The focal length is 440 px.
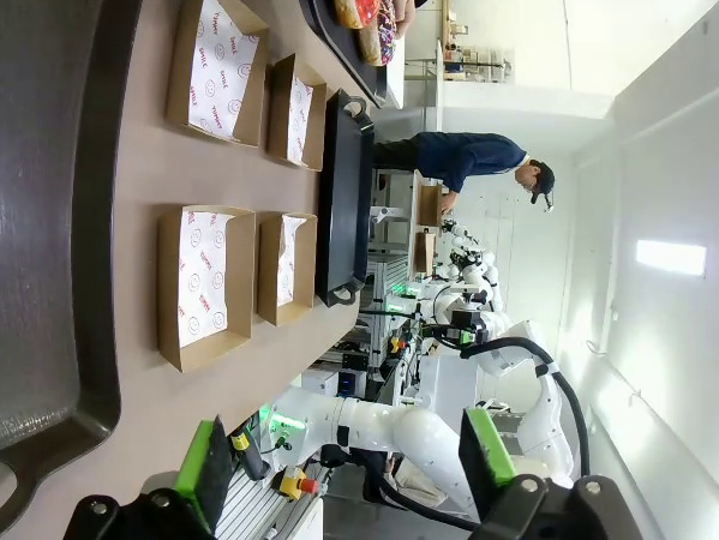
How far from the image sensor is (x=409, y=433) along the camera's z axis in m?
0.865

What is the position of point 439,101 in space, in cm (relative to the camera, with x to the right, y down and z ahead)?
(74.9, -157.1, 380.6)

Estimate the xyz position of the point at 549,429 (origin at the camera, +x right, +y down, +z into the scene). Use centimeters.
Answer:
(41.8, 34.7, 85.1)

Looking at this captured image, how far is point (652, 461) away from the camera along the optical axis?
2.312m

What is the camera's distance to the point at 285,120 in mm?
520

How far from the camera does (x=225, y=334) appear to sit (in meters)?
0.466

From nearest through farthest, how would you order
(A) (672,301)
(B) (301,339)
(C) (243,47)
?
(C) (243,47)
(B) (301,339)
(A) (672,301)

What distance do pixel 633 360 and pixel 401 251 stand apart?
222.0 centimetres

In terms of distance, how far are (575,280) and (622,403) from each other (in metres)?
1.680

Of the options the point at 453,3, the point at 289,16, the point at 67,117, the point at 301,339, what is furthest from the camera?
the point at 453,3

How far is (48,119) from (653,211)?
147.44 inches

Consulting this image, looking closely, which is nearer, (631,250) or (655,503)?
(655,503)

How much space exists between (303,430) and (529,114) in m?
4.373

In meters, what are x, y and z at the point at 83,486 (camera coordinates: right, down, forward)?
(-0.214, 0.167, 0.260)

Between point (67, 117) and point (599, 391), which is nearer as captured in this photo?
point (67, 117)

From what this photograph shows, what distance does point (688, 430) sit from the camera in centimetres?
199.0

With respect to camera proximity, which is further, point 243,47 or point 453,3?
point 453,3

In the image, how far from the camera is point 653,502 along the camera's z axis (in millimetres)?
2123

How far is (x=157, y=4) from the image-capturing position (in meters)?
0.300

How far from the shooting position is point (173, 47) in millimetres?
335

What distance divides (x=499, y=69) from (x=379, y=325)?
3574mm

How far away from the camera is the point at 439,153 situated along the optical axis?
236.8cm

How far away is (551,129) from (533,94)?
435 mm
